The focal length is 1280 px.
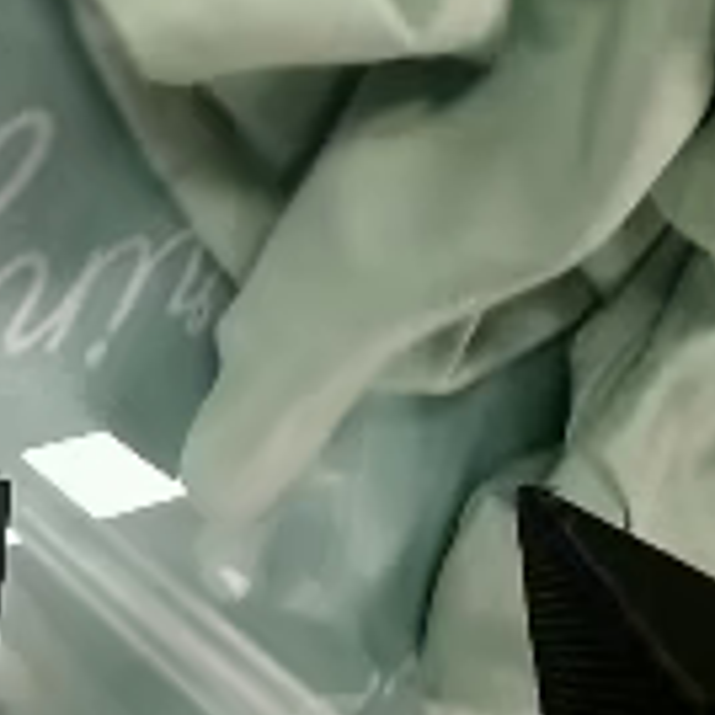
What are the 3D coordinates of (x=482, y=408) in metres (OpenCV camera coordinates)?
(0.028, 0.011, 0.286)

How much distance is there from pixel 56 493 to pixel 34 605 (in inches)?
0.82

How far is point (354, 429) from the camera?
0.26 m

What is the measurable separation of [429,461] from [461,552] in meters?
0.03

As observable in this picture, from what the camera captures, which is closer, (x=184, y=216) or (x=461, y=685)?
(x=184, y=216)

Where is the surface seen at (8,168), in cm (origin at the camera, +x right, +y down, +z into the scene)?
(-5.1, -2.8, 18.6)

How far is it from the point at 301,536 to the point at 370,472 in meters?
0.02

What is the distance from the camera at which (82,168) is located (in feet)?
0.64

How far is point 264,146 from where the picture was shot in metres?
0.22

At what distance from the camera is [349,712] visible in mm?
290

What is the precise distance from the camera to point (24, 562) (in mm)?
211

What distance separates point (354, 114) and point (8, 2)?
2.70 inches

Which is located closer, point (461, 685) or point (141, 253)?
point (141, 253)

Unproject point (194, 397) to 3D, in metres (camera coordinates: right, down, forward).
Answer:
(-0.029, 0.007, 0.226)

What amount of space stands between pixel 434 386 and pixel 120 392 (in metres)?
0.08

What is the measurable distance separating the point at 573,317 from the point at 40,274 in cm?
13.9

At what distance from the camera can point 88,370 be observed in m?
0.21

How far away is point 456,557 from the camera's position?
0.29 metres

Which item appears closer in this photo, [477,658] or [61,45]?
[61,45]

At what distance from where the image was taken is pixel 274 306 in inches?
8.91

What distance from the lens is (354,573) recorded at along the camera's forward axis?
0.902 feet
